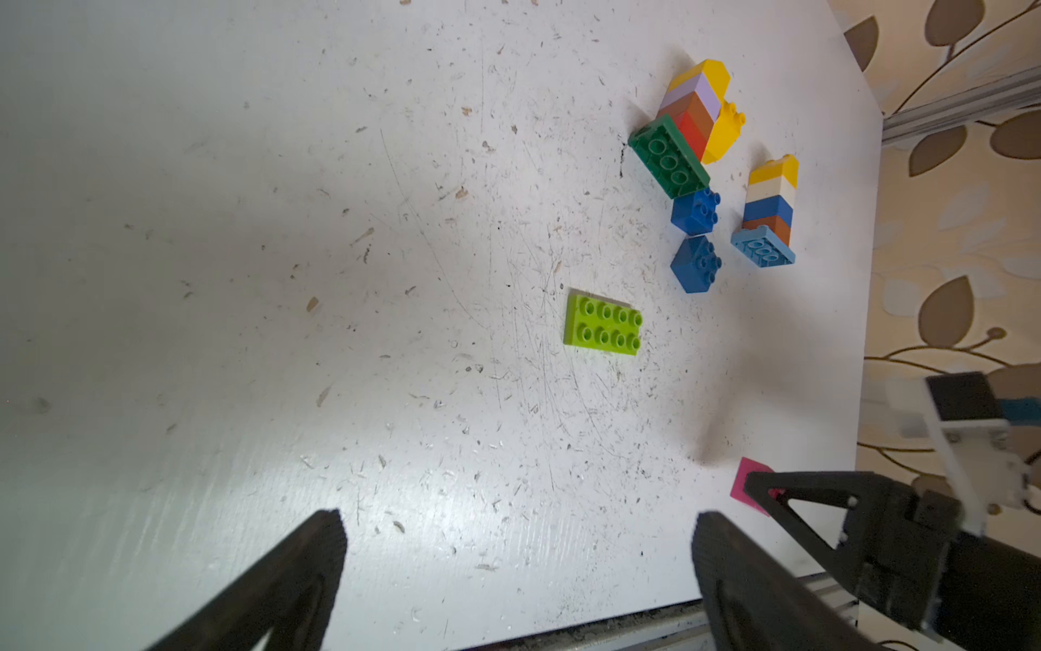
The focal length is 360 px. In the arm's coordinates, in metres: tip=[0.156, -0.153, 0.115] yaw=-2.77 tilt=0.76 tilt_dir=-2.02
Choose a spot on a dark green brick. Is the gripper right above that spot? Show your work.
Dark green brick: pixel (666, 155)
Spot straight below the gripper: (397, 437)
Error right in the picture ~ 0.191 m
Error up in the picture ~ 0.174 m
Picture right, in the arm's axes = (cos(yaw), sin(yaw)) = (cos(-2.77), sin(-2.77)) = (-0.932, -0.363)
Picture up, in the arm's axes = (-sin(yaw), cos(yaw)) = (0.363, -0.932)
Move = error right * picture right + error up * picture up = 0.191 * (-0.932, -0.363) + 0.174 * (0.363, -0.932) = (-0.115, -0.232) m
Goal = tip + move = (0.156, -0.153) + (-0.115, -0.232) = (0.041, -0.385) m
Length of the move = sqrt((-0.115)**2 + (-0.232)**2) = 0.259 m
Lined up (within 0.02 m)? 0.259 >= 0.02, so no
